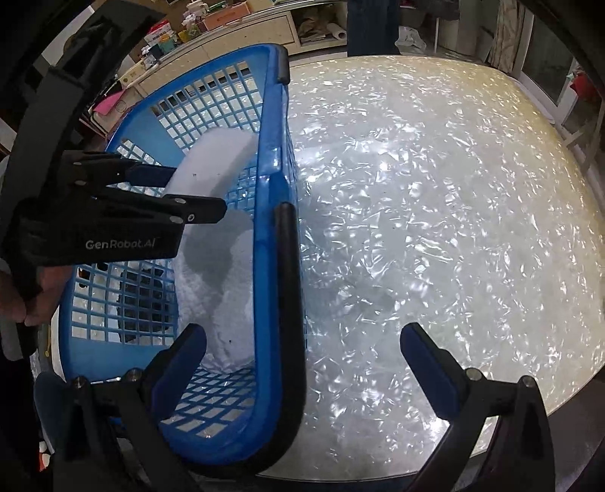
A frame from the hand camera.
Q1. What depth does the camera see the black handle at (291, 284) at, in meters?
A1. approx. 0.065m

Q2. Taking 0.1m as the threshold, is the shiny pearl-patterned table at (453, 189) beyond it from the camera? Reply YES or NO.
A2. YES

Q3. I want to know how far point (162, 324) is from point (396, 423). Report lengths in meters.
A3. approx. 0.232m

